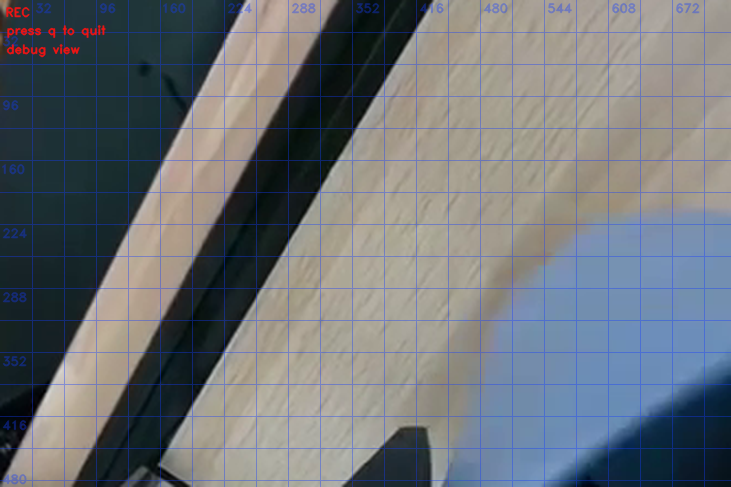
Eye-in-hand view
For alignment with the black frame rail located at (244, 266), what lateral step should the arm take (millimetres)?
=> 47 left
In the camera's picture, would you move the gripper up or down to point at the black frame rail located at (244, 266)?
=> up
